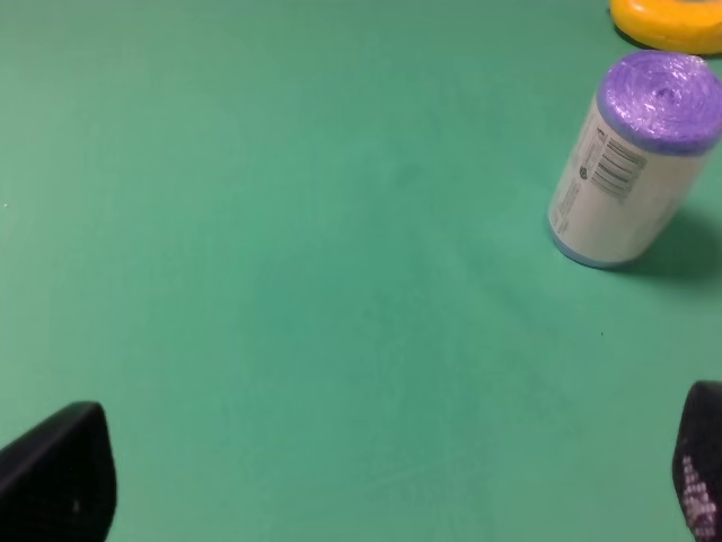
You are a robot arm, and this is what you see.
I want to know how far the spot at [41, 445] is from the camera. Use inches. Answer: approx. 4.0 inches
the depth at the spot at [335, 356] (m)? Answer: approx. 0.377 metres
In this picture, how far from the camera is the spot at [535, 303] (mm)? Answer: approx. 397 millimetres
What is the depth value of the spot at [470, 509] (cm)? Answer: approx. 33.5 centimetres
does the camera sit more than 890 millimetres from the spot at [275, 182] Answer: no
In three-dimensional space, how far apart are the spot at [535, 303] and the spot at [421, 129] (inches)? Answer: approx. 5.9 inches
